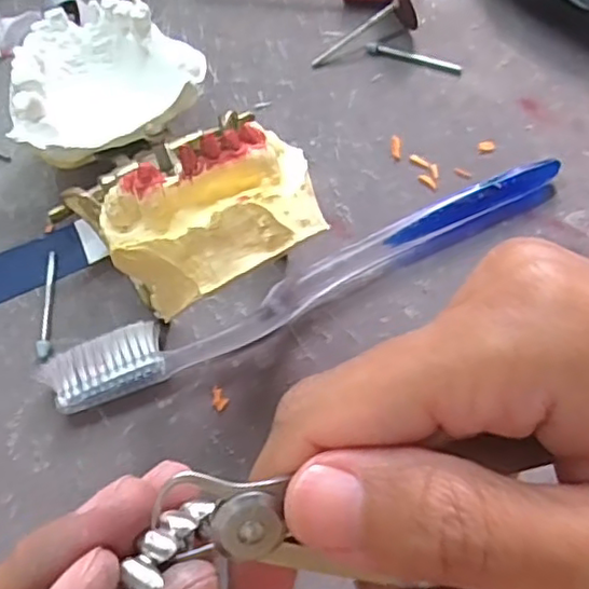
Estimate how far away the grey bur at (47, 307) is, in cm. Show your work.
Edge pixels: (49, 253), (44, 362)
Actual size across the line of sight ~ 3.8 cm
Apparent size = sqrt((49 - 44)**2 + (362 - 253)**2) = 109 px
Focal length ~ 680 px
Depth = focal length * actual size / apparent size = 680 * 3.8 / 109 = 23.7 cm
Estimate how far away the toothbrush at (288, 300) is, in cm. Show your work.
Edge pixels: (51, 392), (552, 187)
Actual size across the line of sight ~ 18.4 cm
Apparent size = sqrt((552 - 51)**2 + (392 - 187)**2) = 541 px
Depth = focal length * actual size / apparent size = 680 * 18.4 / 541 = 23.1 cm
